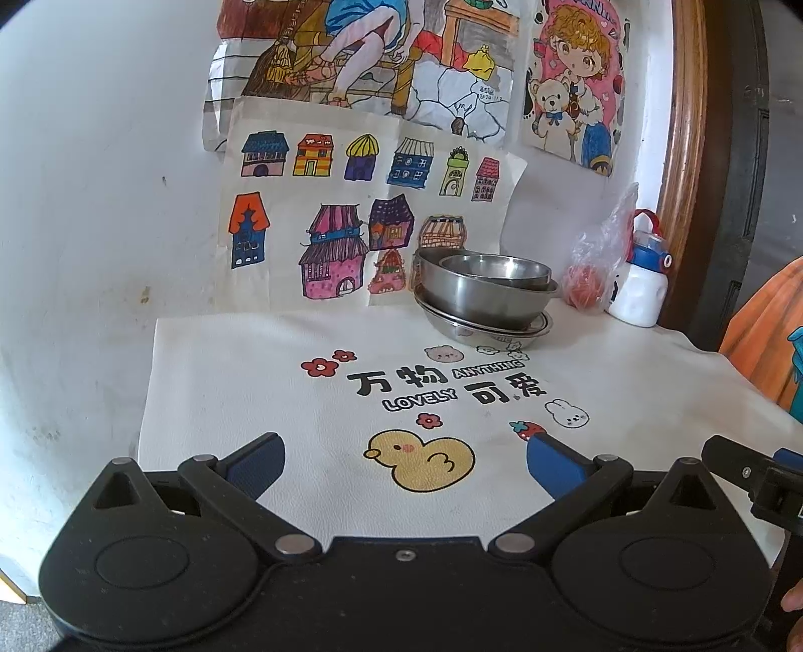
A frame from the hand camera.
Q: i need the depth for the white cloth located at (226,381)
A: 0.280 meters
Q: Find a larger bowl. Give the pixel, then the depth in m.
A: (482,296), 0.360 meters
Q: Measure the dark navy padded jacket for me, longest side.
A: Not in frame
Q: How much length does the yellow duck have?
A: 0.072 meters
